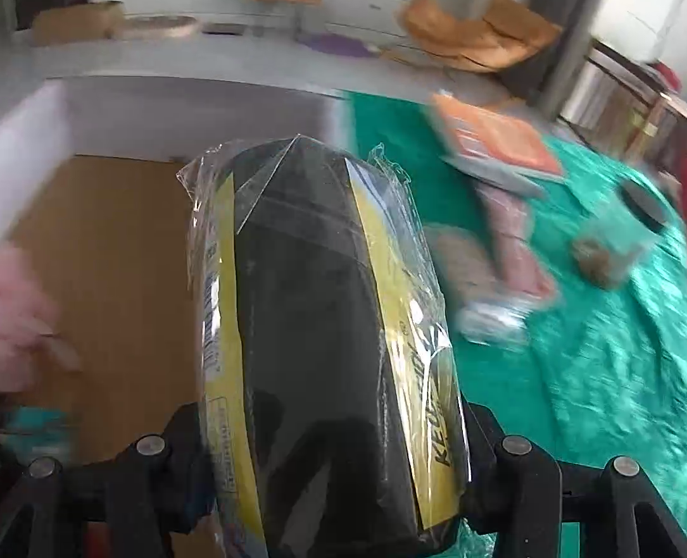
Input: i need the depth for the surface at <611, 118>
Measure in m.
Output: Roughly 1.904 m.
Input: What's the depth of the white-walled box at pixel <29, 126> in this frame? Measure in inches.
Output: Roughly 10.9 in.
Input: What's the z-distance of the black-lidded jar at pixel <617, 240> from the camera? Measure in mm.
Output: Roughly 362 mm.
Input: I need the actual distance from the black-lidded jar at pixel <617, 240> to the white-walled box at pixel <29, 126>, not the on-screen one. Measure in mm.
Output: Roughly 644 mm.
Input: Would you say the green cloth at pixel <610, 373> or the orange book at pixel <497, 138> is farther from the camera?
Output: The orange book.
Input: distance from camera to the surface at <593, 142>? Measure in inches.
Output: Roughly 79.4 in.
